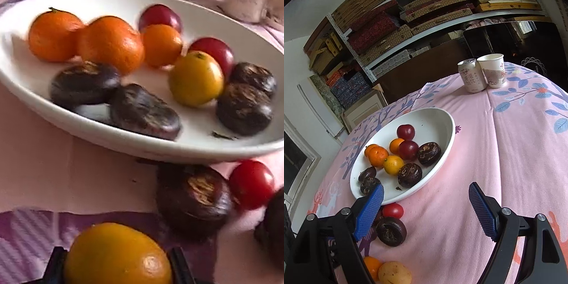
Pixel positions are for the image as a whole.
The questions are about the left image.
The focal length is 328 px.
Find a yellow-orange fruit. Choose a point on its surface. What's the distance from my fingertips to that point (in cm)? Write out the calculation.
Where the fingertips would meet: pixel (115, 261), depth ≈ 13.1 cm
Yellow-orange fruit: pixel (118, 279), depth ≈ 9.4 cm
Ahead = object depth - fingertip depth = 9.4 - 13.1 = -3.7 cm
Right of the fingertips ≈ 0.1 cm
Down from the fingertips ≈ -0.4 cm
Straight-line distance = √(ahead² + right² + down²) = √((-3.7)² + 0.1² + (-0.4)²) = 3.7 cm
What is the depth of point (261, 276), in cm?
15.1
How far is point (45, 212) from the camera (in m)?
0.160
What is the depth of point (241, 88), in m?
0.207
